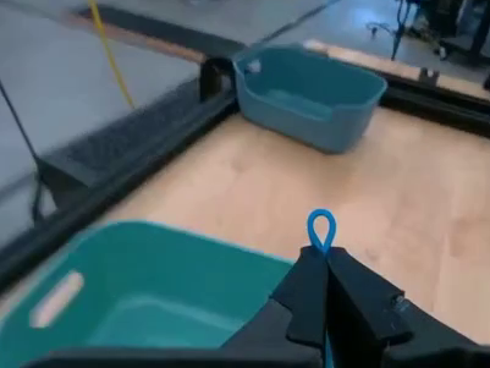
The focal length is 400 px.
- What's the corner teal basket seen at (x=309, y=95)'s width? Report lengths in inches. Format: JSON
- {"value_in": 6.3}
